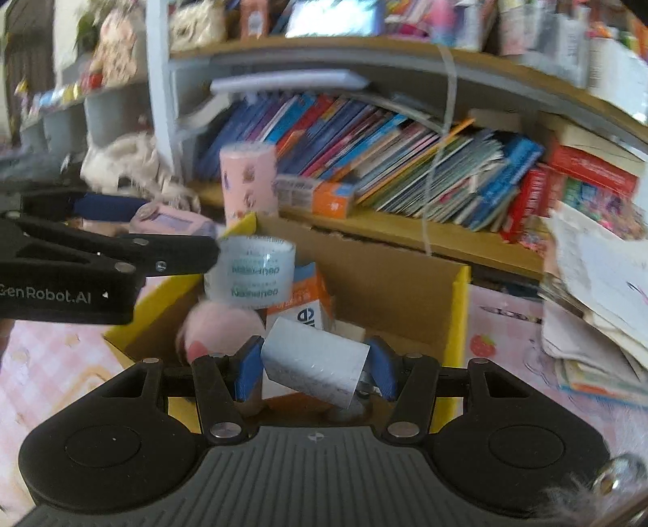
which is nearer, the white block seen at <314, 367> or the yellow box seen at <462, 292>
white block
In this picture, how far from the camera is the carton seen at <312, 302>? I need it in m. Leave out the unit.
0.274
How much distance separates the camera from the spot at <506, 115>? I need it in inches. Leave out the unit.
15.8
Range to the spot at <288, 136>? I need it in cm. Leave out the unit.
51.0
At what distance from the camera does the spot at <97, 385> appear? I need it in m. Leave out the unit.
0.272
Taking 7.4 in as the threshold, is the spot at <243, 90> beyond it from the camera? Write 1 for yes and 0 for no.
1
